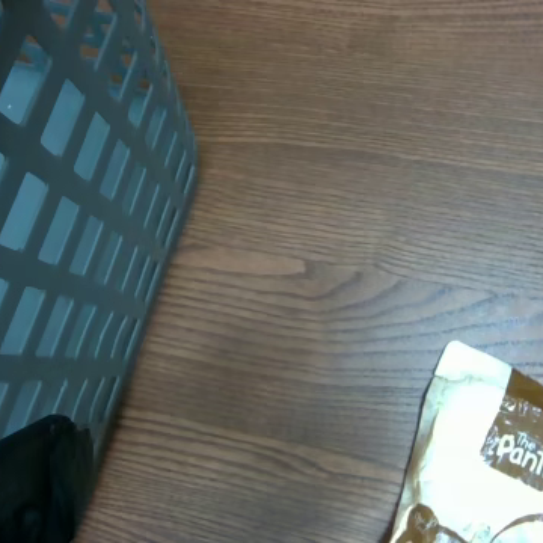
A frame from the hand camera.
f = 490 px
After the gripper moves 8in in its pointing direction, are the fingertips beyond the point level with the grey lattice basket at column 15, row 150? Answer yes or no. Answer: Yes.
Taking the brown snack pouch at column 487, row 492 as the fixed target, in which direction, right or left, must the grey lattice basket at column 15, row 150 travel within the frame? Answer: right
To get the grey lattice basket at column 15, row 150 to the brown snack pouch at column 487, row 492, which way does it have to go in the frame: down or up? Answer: down
